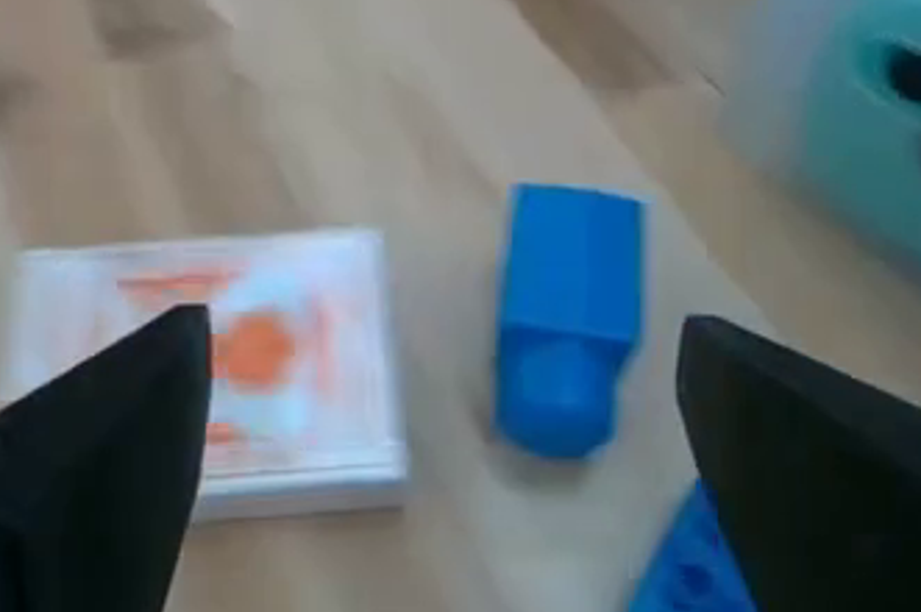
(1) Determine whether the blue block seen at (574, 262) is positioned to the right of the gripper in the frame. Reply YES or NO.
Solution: YES
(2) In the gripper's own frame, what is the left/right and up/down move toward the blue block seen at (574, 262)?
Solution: right: 0.039 metres / down: 0.034 metres
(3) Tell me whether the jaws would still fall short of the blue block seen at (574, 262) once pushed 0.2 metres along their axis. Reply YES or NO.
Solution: NO
